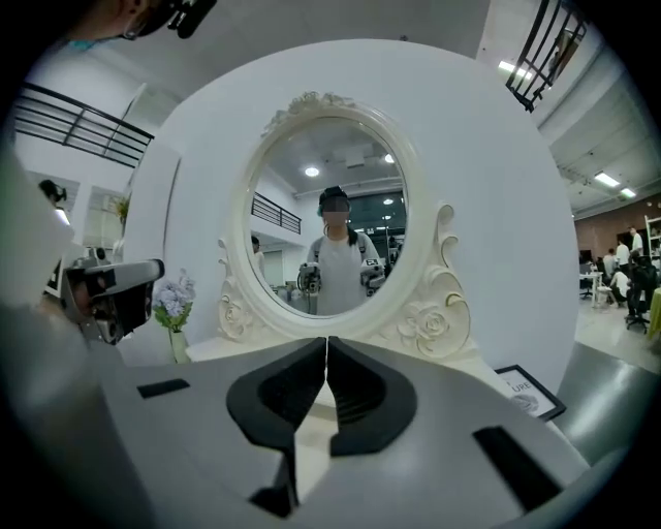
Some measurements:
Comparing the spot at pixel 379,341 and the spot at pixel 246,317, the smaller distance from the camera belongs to the spot at pixel 379,341.
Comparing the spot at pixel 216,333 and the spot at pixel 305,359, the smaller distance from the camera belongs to the spot at pixel 305,359.
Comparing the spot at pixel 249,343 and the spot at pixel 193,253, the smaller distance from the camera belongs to the spot at pixel 249,343.
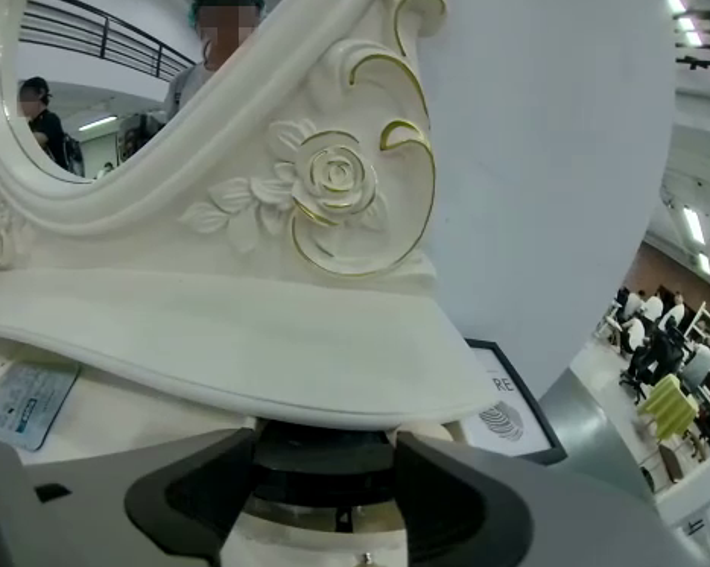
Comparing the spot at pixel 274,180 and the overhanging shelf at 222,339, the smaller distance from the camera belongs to the overhanging shelf at 222,339.
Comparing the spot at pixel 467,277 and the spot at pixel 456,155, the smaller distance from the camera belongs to the spot at pixel 456,155.
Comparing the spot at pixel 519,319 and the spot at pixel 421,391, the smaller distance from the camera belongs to the spot at pixel 421,391.
